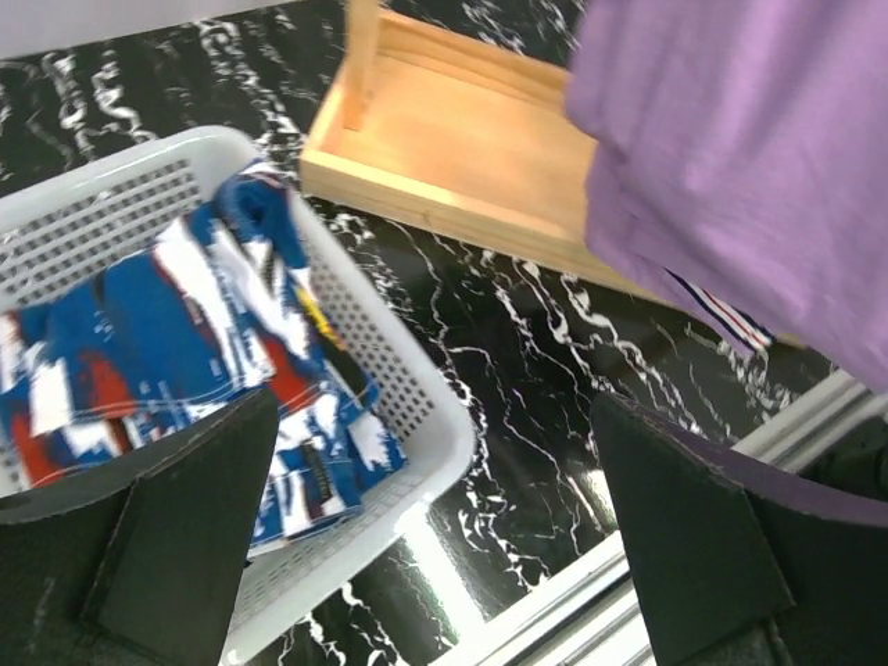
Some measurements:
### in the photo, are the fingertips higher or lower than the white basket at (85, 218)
The fingertips are lower in the photo.

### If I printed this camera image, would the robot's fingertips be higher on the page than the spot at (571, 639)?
Yes.

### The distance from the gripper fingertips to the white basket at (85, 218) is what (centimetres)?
The fingertips are 39.7 centimetres from the white basket at (85, 218).

